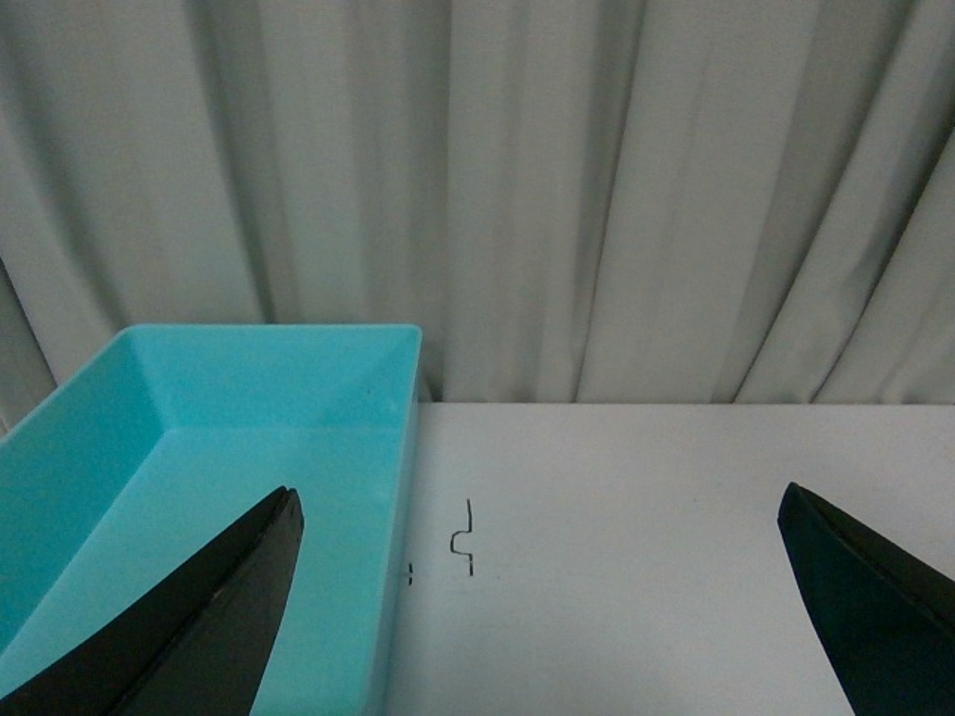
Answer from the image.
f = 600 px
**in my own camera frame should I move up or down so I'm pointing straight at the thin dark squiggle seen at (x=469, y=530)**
Down

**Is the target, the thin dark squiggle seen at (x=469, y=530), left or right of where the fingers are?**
Left

